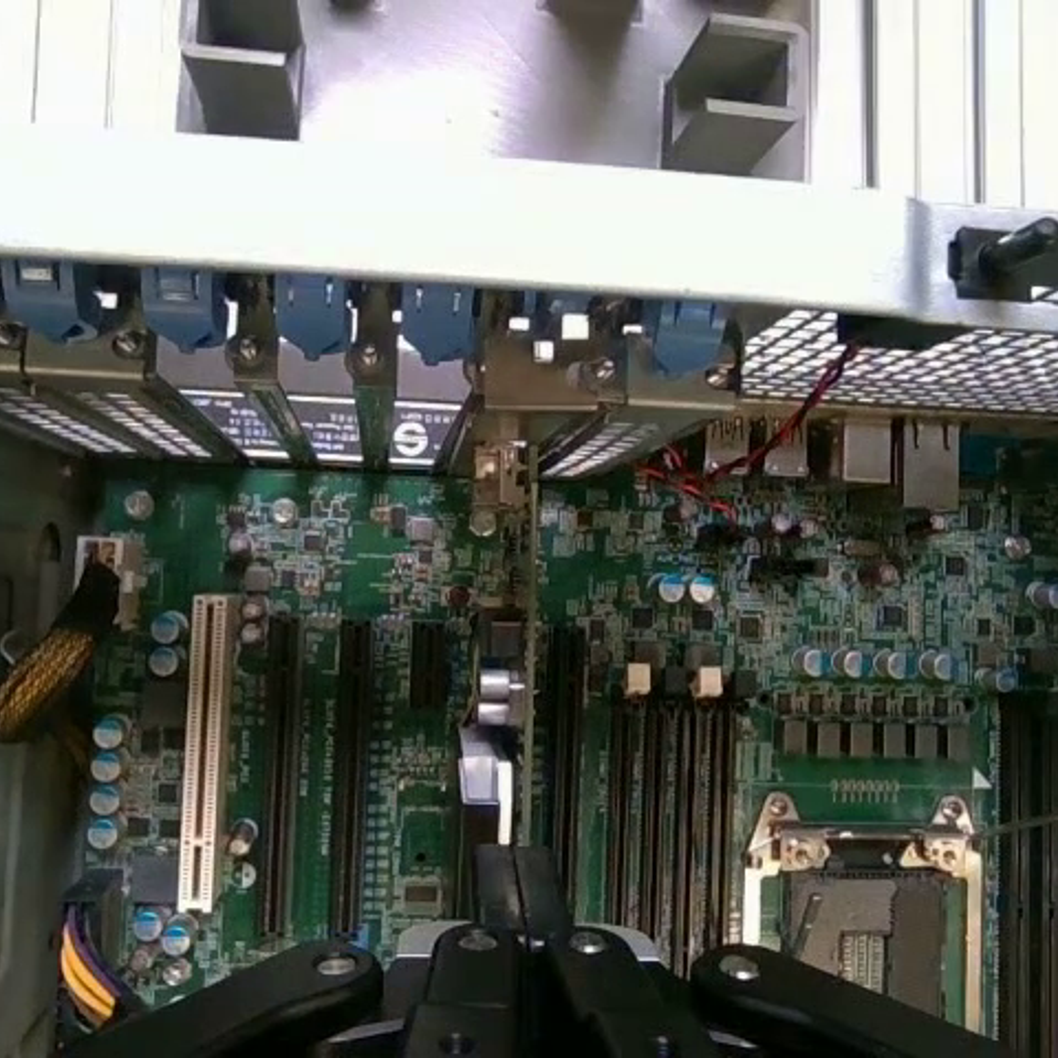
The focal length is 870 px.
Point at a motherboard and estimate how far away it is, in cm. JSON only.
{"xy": [776, 673], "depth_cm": 26.3}
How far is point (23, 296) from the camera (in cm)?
13.1
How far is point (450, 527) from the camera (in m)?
0.259
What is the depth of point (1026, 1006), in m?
0.263
